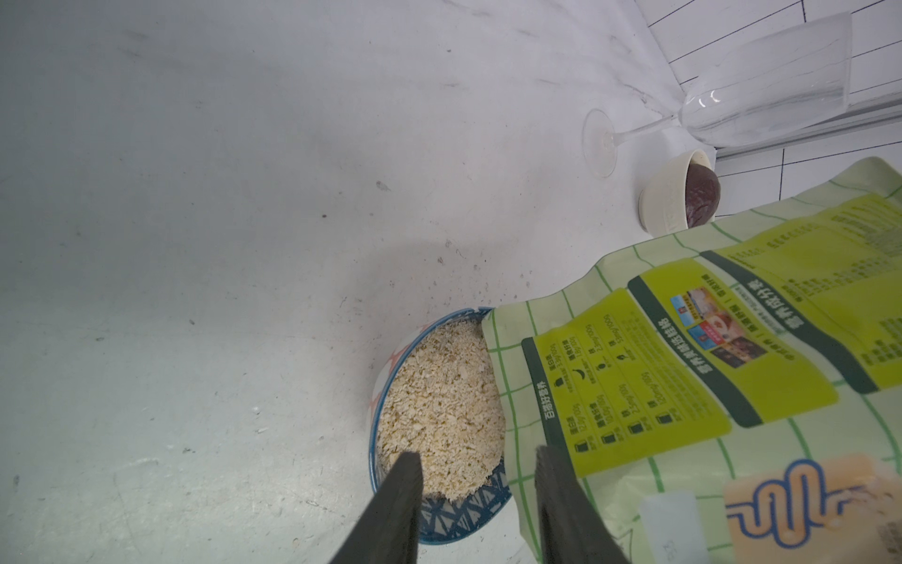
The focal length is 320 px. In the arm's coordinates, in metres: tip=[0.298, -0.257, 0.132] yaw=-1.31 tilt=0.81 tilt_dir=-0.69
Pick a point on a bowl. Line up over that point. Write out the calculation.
Bowl: at (449, 520)
Where the gripper would land: (374, 400)
Error right in the image ~ 0.042 m
Error up in the image ~ -0.072 m
Image right, in the arm's axes = (cos(yaw), sin(yaw)) = (cos(-1.31), sin(-1.31)) = (0.258, -0.966)
Image up, in the arm's axes = (-sin(yaw), cos(yaw)) = (0.966, 0.258)
Move = error right * image right + error up * image up = 0.042 * (0.258, -0.966) + (-0.072) * (0.966, 0.258) = (-0.059, -0.059) m
Target = tip + move = (0.298, -0.257) + (-0.059, -0.059) = (0.239, -0.316) m
Length of the move = sqrt((-0.059)**2 + (-0.059)**2) = 0.083 m
Lined up already (within 0.02 m)? 0.083 >= 0.02, so no
